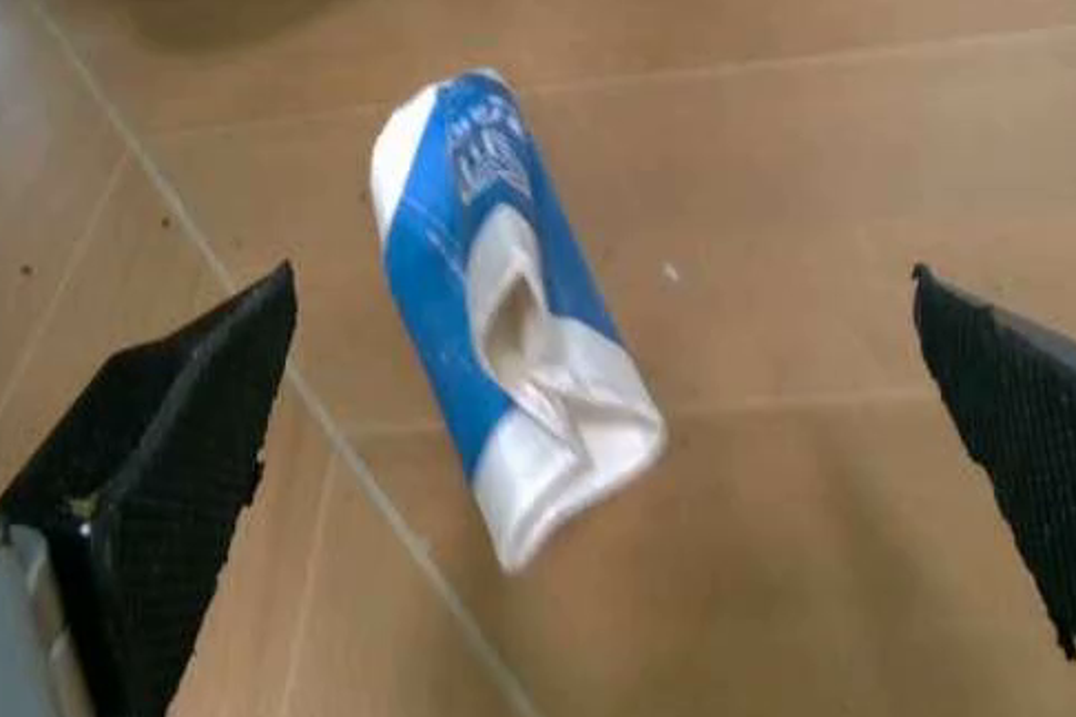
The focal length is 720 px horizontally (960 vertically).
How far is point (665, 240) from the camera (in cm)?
28.4
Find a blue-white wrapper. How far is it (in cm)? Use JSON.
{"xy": [556, 421], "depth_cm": 21.1}
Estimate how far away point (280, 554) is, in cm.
23.8
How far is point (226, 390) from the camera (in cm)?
9.5
